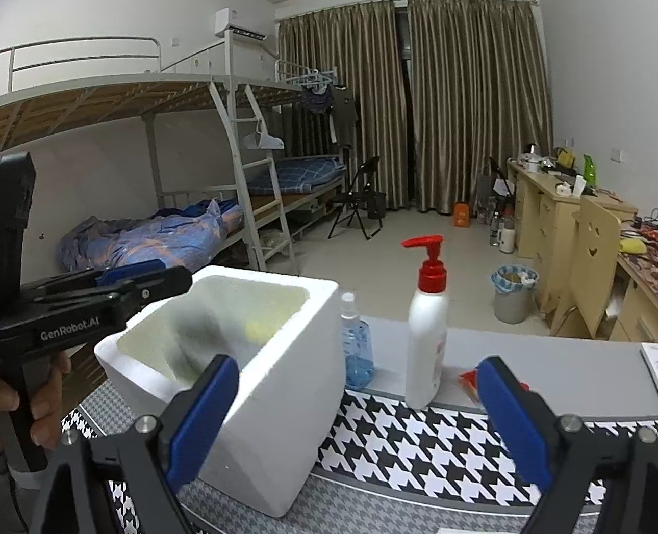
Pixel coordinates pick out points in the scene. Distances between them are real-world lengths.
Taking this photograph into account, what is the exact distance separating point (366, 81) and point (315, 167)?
1.24 meters

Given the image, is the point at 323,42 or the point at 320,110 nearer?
the point at 320,110

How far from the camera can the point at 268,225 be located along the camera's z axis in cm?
283.7

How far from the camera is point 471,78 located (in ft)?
9.06

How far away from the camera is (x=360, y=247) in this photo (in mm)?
2780

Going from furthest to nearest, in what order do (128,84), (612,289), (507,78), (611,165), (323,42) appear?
(323,42) → (507,78) → (611,165) → (128,84) → (612,289)

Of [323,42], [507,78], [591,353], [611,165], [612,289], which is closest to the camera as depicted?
[591,353]

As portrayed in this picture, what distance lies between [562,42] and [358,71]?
2363mm

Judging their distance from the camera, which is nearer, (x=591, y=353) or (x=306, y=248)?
(x=591, y=353)

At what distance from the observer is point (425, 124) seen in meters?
3.21

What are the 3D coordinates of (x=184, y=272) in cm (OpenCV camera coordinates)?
(-9.8, 0.4, 19.7)

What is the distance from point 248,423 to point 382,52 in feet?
12.90

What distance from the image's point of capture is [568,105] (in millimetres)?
2001

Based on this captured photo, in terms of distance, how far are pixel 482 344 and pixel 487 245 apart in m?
2.50

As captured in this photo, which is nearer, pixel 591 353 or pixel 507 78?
pixel 591 353

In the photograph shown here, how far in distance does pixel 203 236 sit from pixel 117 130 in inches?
56.39

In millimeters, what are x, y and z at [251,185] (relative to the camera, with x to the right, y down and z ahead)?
(-860, -890, 3301)

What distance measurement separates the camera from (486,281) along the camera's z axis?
2.02 m

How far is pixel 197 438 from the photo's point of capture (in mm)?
75

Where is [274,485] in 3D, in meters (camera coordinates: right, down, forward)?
(-0.047, 0.171, 0.200)

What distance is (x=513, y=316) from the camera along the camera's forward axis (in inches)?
60.27

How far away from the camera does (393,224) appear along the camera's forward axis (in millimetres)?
3307

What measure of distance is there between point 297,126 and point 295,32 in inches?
53.27
